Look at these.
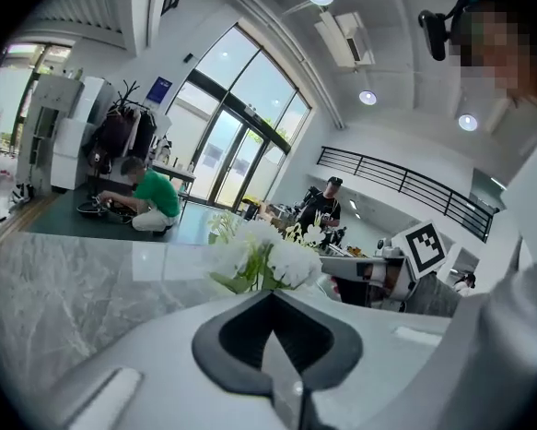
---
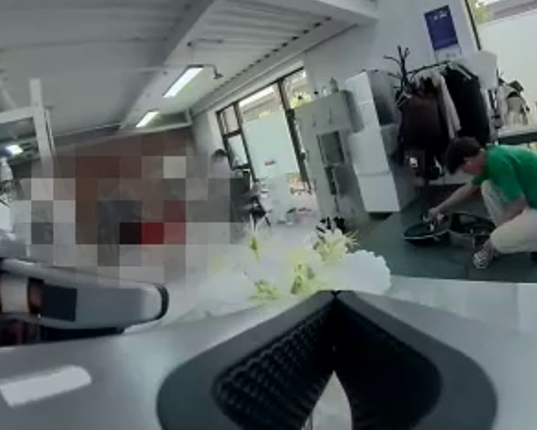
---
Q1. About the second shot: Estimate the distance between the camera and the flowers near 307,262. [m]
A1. roughly 0.18 m

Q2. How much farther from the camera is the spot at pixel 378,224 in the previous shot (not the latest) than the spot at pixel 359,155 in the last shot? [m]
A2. 1.88 m

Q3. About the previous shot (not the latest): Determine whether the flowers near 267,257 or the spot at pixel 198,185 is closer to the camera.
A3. the flowers near 267,257

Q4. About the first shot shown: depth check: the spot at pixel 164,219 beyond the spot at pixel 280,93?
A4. nope

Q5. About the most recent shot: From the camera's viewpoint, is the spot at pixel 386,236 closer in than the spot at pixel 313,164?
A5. yep

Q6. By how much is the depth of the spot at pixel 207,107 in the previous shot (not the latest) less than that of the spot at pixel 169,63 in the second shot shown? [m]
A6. 0.75 m

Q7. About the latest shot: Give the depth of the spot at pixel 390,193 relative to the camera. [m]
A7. roughly 2.87 m

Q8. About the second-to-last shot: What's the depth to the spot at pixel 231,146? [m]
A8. roughly 3.23 m

